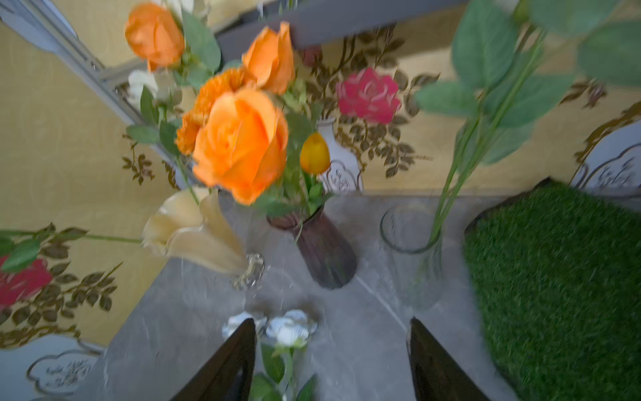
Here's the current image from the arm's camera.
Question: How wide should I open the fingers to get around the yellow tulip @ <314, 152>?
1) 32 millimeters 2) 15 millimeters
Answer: 1)

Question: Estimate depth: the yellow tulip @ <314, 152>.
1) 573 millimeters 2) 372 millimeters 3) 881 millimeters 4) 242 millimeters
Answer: 4)

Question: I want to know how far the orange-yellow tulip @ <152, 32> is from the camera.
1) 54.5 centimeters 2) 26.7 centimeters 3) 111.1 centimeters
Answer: 2)

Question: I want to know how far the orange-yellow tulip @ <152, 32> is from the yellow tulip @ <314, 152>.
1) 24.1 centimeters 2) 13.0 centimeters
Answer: 1)

